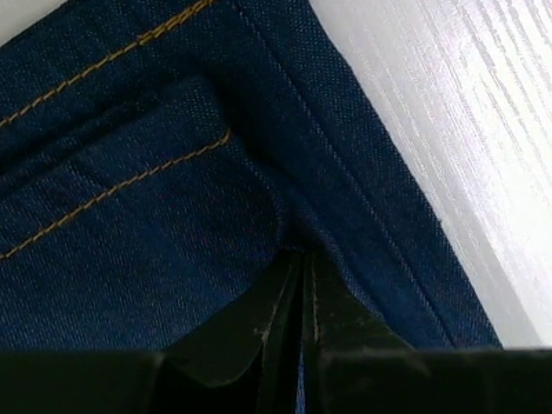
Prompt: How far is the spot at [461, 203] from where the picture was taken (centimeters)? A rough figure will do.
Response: 14 centimeters.

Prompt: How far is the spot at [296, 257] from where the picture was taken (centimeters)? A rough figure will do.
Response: 14 centimeters.

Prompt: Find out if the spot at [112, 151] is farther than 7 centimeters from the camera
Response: Yes.

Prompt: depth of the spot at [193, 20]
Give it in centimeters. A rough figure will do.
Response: 13 centimeters.

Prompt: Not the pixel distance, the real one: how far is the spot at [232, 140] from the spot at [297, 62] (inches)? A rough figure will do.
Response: 1 inch.

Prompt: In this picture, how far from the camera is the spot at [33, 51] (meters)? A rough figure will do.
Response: 0.13 meters.

